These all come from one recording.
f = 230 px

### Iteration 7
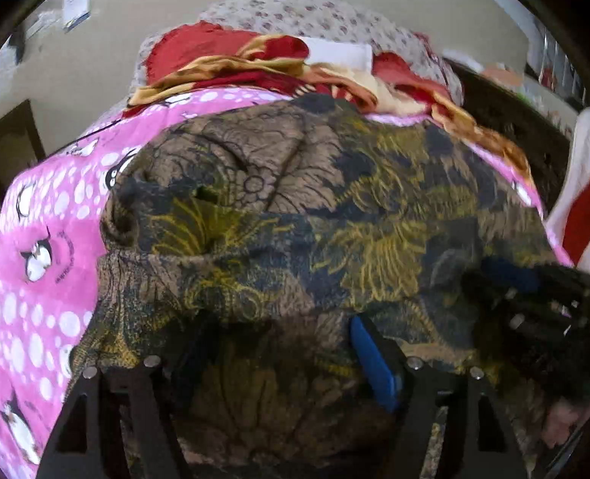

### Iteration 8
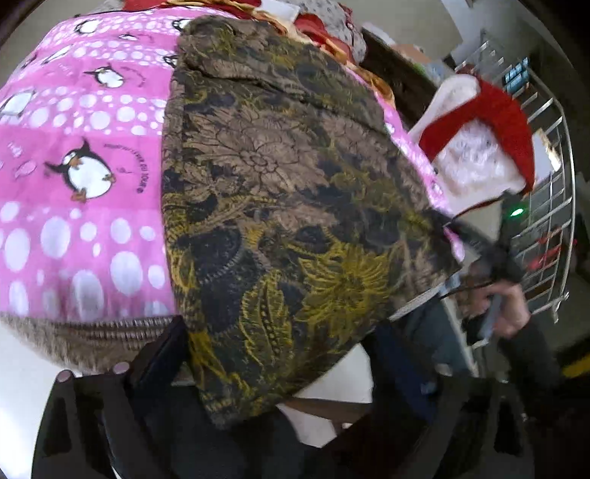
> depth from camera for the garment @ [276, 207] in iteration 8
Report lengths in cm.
16.9
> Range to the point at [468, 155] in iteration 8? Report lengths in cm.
64.1
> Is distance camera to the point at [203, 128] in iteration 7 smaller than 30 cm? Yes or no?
Yes.
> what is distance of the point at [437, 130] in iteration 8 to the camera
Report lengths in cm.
66.6
